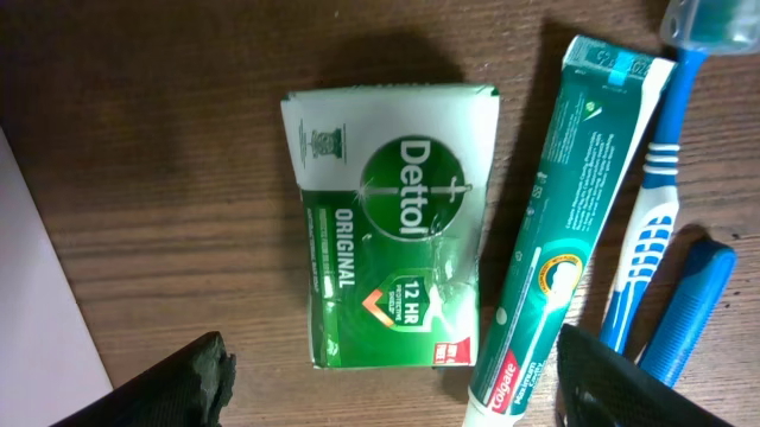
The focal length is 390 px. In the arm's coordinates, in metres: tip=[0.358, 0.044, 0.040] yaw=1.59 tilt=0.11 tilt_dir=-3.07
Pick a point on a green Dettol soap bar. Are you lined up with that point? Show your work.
Green Dettol soap bar: at (392, 256)
Where the gripper would land: (376, 310)
Error right in the picture ≈ 0.004 m
Error up in the picture ≈ 0.017 m
Picture right, in the arm's axes = (cos(yaw), sin(yaw)) = (cos(1.59), sin(1.59)) = (-0.019, 1.000)
Picture up, in the arm's axes = (-sin(yaw), cos(yaw)) = (-1.000, -0.019)
Move = error right × picture right + error up × picture up = 0.004 × (-0.019, 1.000) + 0.017 × (-1.000, -0.019) = (-0.017, 0.004) m
New position = tip + move = (0.358, 0.044) + (-0.017, 0.004) = (0.341, 0.048) m
Length of the move = √((-0.017)² + 0.004²) = 0.017 m
Lined up (within 0.02 m)? 0.017 < 0.02, so yes
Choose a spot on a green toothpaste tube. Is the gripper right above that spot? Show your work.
Green toothpaste tube: at (570, 225)
Where the gripper would land: (376, 310)
Error right in the picture ≈ 0.060 m
Error up in the picture ≈ 0.022 m
Picture right, in the arm's axes = (cos(yaw), sin(yaw)) = (cos(1.59), sin(1.59)) = (-0.019, 1.000)
Picture up, in the arm's axes = (-sin(yaw), cos(yaw)) = (-1.000, -0.019)
Move = error right × picture right + error up × picture up = 0.060 × (-0.019, 1.000) + 0.022 × (-1.000, -0.019) = (-0.023, 0.060) m
New position = tip + move = (0.358, 0.044) + (-0.023, 0.060) = (0.335, 0.104) m
Length of the move = √((-0.023)² + 0.060²) = 0.064 m
Lined up (within 0.02 m)? 0.064 ≥ 0.02, so no
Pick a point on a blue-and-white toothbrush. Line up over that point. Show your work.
Blue-and-white toothbrush: at (659, 203)
Where the gripper would land: (376, 310)
Error right in the picture ≈ 0.088 m
Error up in the picture ≈ 0.028 m
Picture right, in the arm's axes = (cos(yaw), sin(yaw)) = (cos(1.59), sin(1.59)) = (-0.019, 1.000)
Picture up, in the arm's axes = (-sin(yaw), cos(yaw)) = (-1.000, -0.019)
Move = error right × picture right + error up × picture up = 0.088 × (-0.019, 1.000) + 0.028 × (-1.000, -0.019) = (-0.030, 0.087) m
New position = tip + move = (0.358, 0.044) + (-0.030, 0.087) = (0.328, 0.131) m
Length of the move = √((-0.030)² + 0.087²) = 0.092 m
Lined up before the move (within 0.02 m)? 0.092 ≥ 0.02, so no
